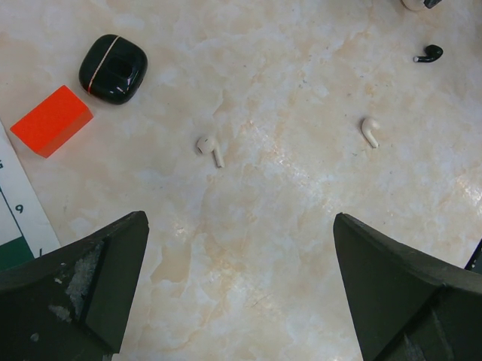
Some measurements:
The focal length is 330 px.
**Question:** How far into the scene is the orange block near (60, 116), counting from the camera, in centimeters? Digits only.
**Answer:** 23.9

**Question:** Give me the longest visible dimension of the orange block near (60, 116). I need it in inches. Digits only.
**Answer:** 1.9

